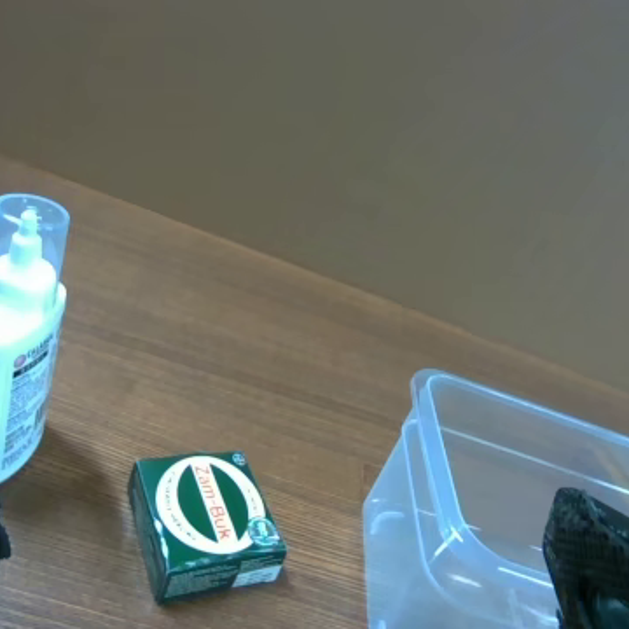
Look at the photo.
Would the NumPy slice img[:, :img.shape[1] // 2] include the white bottle at <14, 315>? -> Yes.
Using clock directions with 12 straight ahead, is the dark green Zam-Buk box at <212, 542> nearer 9 o'clock or 3 o'clock for someone in front of the camera facing it? -> 3 o'clock.
